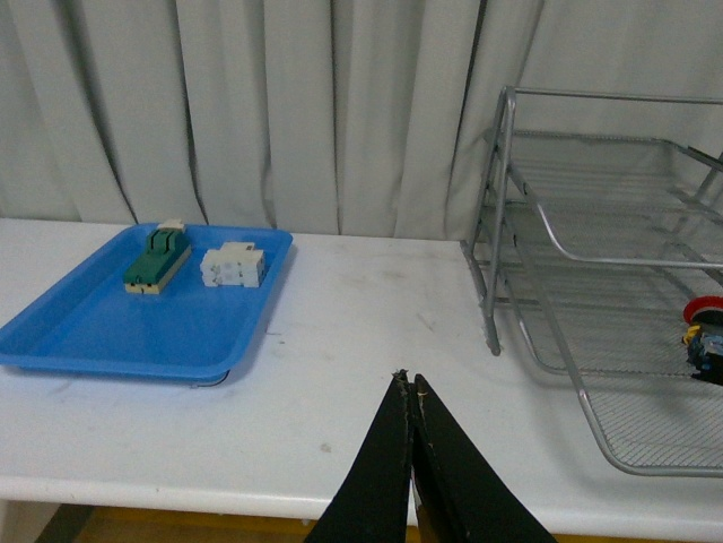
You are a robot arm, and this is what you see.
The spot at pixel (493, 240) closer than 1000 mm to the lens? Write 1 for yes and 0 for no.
1

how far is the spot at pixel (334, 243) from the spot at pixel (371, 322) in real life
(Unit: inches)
8.7 in.

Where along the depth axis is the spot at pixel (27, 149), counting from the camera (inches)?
27.5 in.

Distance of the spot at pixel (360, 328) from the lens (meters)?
0.549 m.

